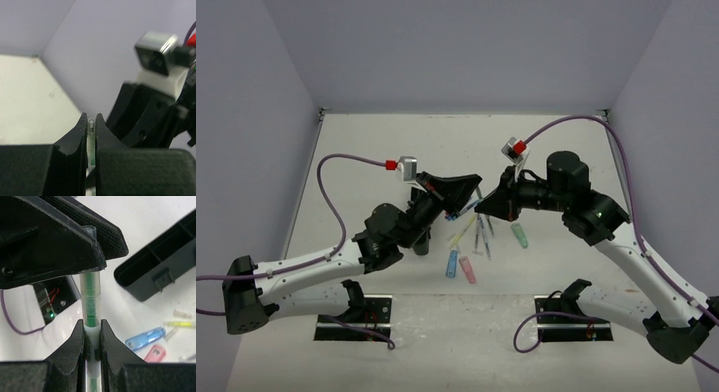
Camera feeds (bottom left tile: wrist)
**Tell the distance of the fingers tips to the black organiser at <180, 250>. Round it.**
0.28 metres.

